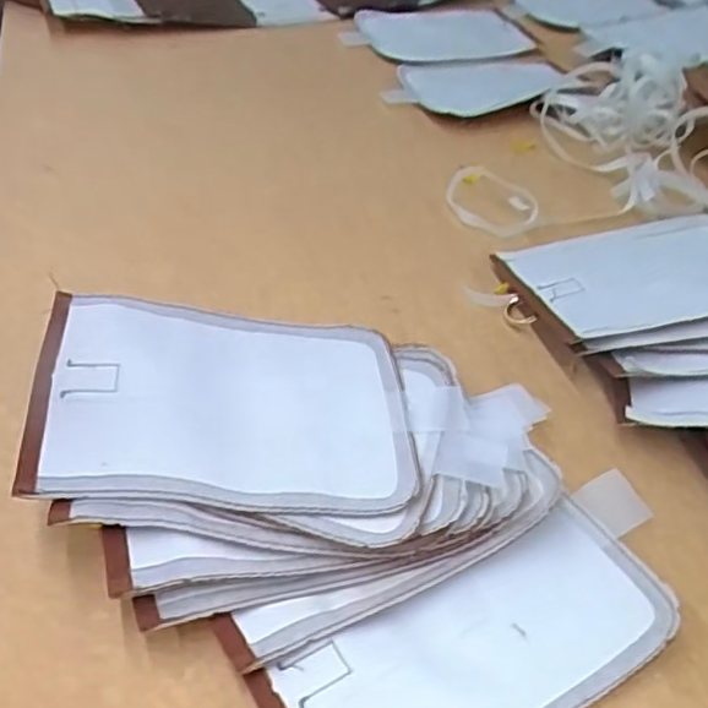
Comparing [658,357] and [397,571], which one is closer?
[397,571]

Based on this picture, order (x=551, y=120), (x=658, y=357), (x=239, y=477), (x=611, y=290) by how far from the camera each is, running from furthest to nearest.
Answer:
(x=551, y=120) > (x=611, y=290) > (x=658, y=357) > (x=239, y=477)

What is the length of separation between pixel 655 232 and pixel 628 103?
168mm

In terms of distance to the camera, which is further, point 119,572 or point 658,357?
point 658,357

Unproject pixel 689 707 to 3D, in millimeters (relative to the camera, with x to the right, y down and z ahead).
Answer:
(142, 150, 312)

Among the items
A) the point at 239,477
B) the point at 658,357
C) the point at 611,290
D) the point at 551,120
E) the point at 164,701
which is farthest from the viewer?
the point at 551,120

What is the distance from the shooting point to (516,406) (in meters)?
0.413

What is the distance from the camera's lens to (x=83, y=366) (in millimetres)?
360

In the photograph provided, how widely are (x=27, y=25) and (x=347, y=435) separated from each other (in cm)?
65.8

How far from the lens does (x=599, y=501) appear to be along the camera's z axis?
378mm

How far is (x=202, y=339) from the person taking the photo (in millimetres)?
397

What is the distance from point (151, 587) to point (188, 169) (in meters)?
0.373

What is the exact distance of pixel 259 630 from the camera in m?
0.308

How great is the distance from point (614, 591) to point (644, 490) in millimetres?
72

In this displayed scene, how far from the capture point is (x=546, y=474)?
37.2cm

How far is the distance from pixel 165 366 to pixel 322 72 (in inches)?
17.05

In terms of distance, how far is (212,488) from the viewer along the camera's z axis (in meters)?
0.330

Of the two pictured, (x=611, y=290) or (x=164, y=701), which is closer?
(x=164, y=701)

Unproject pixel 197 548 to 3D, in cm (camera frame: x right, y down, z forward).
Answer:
(-6.7, 8.4, 31.8)

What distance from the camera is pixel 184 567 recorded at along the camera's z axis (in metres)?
0.310

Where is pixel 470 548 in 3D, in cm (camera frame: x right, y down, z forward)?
(5.5, 9.1, 34.6)

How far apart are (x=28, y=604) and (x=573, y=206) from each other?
1.505 feet

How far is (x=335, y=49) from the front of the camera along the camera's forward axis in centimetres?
74.0
